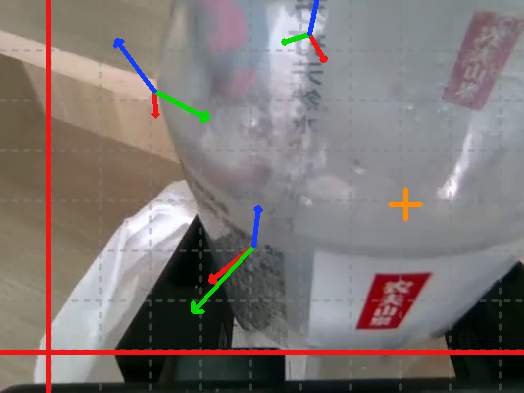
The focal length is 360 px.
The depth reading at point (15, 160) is 58.3 centimetres.
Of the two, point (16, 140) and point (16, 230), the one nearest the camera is point (16, 230).
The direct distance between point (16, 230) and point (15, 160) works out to 14.5 centimetres.
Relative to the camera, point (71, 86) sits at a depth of 56.3 centimetres.
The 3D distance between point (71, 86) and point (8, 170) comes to 15.8 centimetres.
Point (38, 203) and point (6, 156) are 12.6 centimetres apart.
